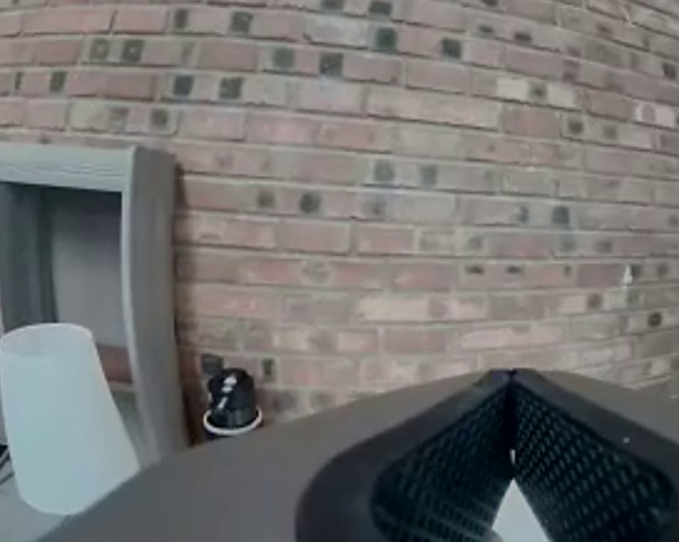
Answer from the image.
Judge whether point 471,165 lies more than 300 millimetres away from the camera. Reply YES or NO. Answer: YES.
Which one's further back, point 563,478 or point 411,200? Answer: point 411,200
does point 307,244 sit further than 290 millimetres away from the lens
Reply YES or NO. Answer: YES.
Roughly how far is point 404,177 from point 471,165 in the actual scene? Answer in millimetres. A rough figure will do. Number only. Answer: 119
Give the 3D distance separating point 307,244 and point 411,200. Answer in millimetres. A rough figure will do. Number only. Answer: 187
